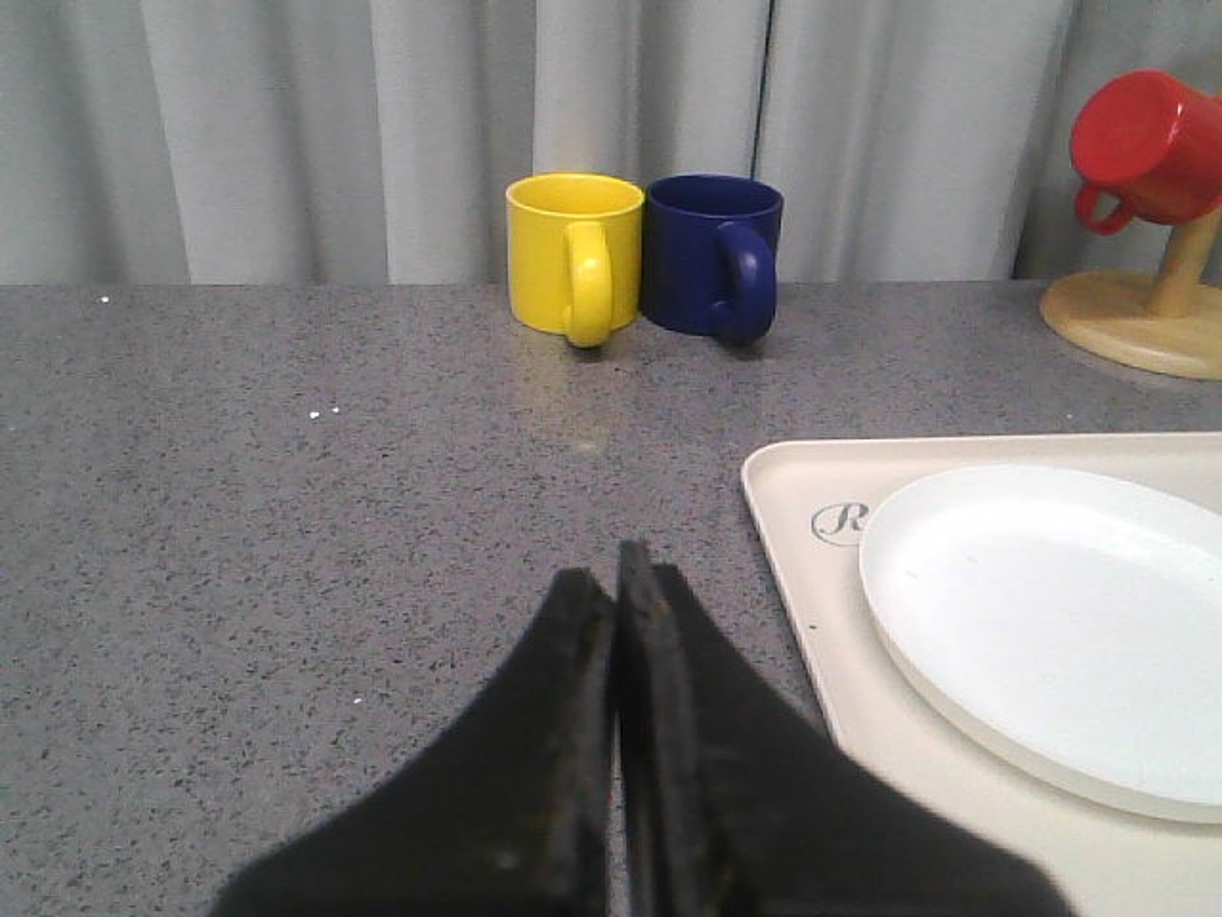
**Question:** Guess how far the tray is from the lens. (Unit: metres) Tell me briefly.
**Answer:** 0.286 metres from the camera.

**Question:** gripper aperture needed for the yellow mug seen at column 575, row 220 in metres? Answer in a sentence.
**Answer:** I'd estimate 0.084 metres.

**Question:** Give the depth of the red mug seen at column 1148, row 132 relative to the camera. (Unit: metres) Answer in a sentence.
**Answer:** I'd say 0.510 metres.

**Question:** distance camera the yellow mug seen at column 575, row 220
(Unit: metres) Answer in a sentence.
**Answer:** It's about 0.558 metres away.

